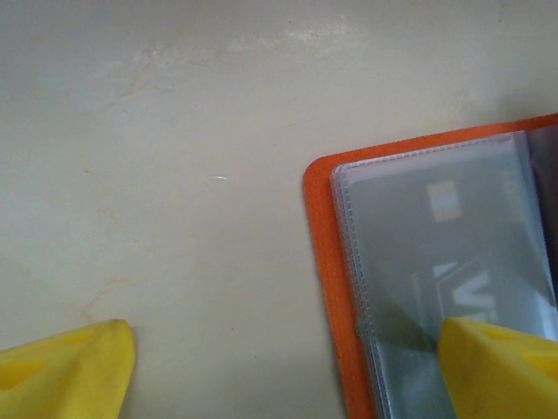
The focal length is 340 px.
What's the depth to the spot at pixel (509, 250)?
4.2 inches.
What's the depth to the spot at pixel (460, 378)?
3.3 inches.
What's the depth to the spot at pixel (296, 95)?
4.1 inches.
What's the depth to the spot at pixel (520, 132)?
4.3 inches.
